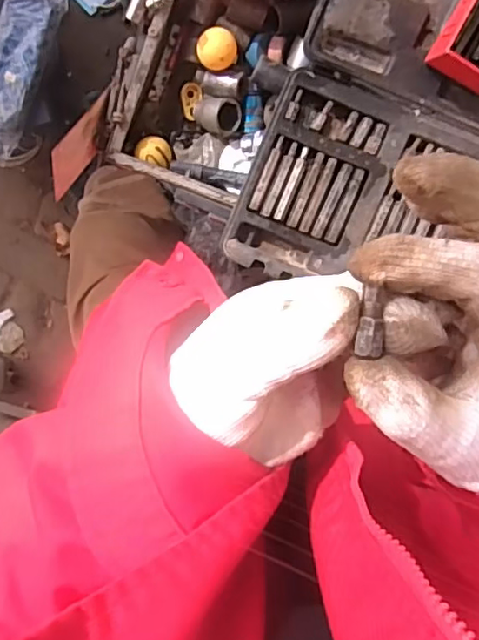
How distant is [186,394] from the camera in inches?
9.96

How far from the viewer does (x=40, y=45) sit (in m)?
1.00

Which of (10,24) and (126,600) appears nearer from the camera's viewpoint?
(126,600)

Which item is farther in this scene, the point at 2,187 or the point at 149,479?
the point at 2,187

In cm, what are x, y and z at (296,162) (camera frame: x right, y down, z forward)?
(5.2, -14.8, 54.8)

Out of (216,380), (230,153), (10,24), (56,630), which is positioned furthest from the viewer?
(10,24)

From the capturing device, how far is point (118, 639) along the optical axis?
7.36 inches

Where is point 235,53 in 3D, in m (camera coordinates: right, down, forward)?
(-0.005, -0.258, 0.555)

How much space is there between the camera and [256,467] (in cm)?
26.3

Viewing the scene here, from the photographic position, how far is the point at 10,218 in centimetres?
125.4

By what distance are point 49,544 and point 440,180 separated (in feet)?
0.76

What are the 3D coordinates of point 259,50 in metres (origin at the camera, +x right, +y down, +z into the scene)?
(0.019, -0.268, 0.572)

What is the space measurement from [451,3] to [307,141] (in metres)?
0.17

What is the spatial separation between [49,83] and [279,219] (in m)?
0.86

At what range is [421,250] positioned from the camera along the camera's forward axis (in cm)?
22.0

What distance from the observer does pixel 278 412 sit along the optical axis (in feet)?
0.90

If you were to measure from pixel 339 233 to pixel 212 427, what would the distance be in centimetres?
35.7

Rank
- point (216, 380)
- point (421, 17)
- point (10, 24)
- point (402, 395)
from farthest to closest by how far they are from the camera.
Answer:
point (10, 24), point (421, 17), point (216, 380), point (402, 395)

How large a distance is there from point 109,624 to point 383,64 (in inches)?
20.48

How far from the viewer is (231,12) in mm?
557

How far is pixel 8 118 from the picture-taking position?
3.370 ft

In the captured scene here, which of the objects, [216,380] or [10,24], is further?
[10,24]

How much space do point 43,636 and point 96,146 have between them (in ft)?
1.63
